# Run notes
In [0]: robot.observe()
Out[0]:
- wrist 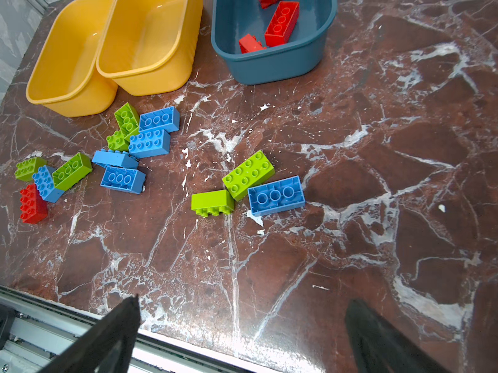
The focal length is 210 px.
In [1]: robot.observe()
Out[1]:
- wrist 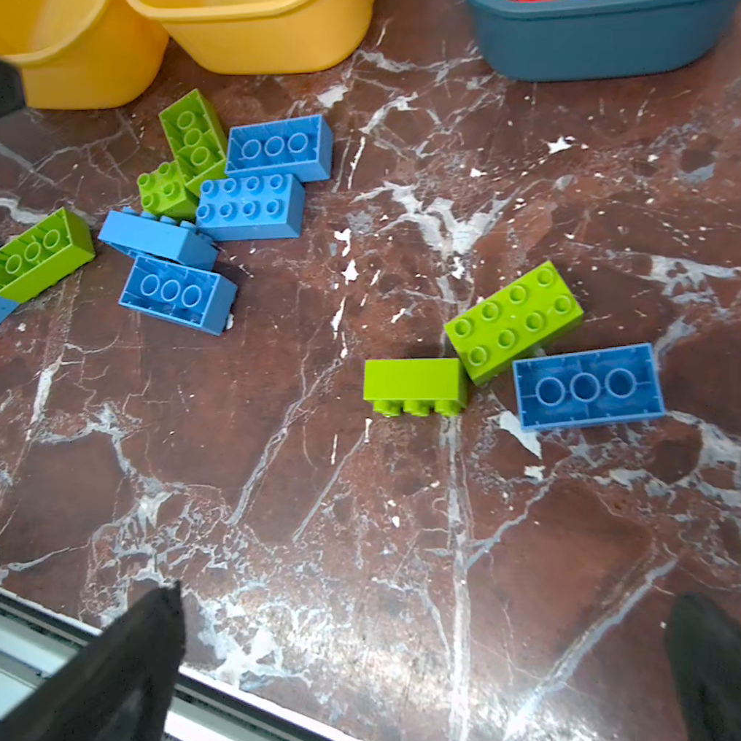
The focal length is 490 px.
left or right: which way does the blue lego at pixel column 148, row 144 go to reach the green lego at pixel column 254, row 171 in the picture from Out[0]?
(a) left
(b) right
b
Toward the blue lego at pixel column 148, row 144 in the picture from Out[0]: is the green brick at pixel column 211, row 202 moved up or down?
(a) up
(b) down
a
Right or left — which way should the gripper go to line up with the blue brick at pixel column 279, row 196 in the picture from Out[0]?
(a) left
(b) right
b
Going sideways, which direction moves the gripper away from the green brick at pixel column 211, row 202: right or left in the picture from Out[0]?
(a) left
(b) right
b
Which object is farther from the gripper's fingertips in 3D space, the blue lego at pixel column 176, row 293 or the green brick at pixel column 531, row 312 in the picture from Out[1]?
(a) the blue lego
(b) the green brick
a
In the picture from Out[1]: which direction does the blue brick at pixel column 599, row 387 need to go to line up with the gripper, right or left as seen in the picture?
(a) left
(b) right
a
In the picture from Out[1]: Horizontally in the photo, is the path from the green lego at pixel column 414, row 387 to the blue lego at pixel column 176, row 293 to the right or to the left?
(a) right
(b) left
b
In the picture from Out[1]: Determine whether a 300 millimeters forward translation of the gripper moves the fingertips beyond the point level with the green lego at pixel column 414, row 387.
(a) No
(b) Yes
b
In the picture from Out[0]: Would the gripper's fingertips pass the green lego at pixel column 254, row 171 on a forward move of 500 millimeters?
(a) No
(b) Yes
b
